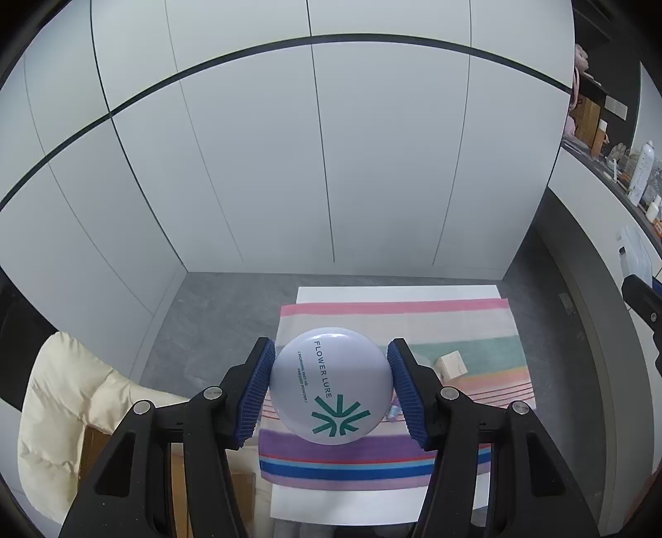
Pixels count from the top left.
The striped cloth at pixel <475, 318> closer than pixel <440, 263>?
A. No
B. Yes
B
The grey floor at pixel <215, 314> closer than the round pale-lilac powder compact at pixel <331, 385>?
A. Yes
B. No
B
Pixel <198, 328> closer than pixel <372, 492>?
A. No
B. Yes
A
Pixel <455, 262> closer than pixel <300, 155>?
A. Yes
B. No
B
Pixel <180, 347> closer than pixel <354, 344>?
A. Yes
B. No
B
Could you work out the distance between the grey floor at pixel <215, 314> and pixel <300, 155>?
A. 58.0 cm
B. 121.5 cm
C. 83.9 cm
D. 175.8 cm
C
